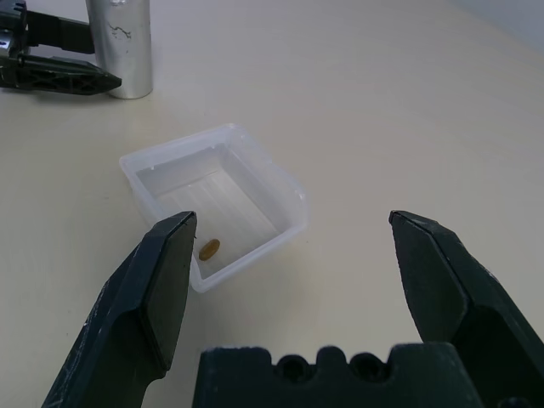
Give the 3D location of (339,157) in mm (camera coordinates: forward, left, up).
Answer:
(352, -75, 48)

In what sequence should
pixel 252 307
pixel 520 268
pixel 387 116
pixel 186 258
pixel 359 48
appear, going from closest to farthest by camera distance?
pixel 186 258, pixel 252 307, pixel 520 268, pixel 387 116, pixel 359 48

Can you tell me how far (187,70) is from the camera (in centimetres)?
40.7

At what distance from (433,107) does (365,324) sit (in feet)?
1.207

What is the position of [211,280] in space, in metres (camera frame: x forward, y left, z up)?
(0.220, 0.037, -0.050)

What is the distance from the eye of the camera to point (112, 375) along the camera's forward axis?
6.9 centimetres

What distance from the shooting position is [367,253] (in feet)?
0.904

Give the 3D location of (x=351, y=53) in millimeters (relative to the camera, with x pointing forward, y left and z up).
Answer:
(543, -136, 244)

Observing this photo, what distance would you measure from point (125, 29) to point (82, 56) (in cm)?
9.4

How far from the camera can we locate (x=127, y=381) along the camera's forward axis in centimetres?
7.5

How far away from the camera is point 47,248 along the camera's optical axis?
222 mm

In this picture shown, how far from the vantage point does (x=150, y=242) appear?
9.6cm

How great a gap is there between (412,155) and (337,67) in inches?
7.78

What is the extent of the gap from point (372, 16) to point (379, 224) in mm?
597

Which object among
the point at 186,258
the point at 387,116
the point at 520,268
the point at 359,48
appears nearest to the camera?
the point at 186,258

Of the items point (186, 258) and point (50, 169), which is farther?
point (50, 169)

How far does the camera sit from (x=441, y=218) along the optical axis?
322 mm

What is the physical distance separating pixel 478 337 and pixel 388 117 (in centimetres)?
39.3

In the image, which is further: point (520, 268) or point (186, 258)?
point (520, 268)

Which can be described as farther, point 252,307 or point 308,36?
point 308,36

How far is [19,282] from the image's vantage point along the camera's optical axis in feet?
0.667

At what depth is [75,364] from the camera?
2.55 inches

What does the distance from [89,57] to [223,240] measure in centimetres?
28.0
